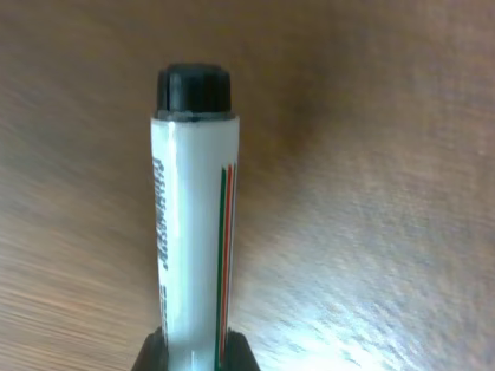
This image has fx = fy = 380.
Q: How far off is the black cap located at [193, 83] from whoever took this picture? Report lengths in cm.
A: 6.8 cm.
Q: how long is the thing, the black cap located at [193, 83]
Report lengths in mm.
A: 13 mm.
